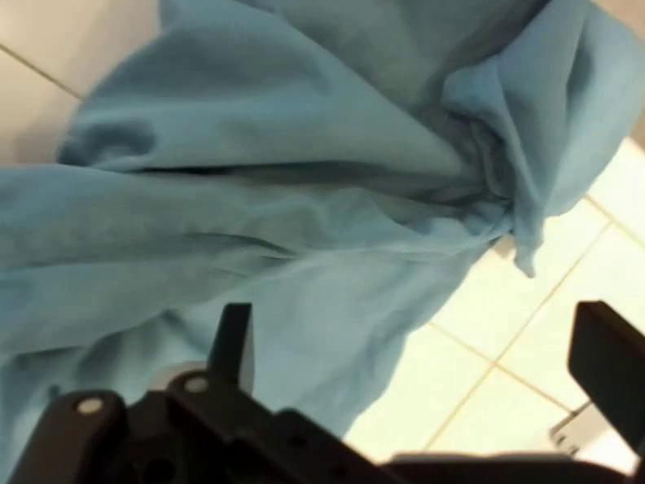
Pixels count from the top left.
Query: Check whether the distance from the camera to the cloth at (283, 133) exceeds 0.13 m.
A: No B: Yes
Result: B
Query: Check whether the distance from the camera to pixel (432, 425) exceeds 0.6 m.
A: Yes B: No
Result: B
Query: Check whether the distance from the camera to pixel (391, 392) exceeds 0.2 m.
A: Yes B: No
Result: A
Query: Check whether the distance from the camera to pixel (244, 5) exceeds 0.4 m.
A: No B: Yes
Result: A
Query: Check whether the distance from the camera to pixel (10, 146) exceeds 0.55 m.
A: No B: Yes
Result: A
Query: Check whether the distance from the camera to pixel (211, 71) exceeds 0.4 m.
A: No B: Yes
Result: A
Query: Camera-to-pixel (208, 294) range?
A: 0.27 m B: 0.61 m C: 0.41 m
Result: A
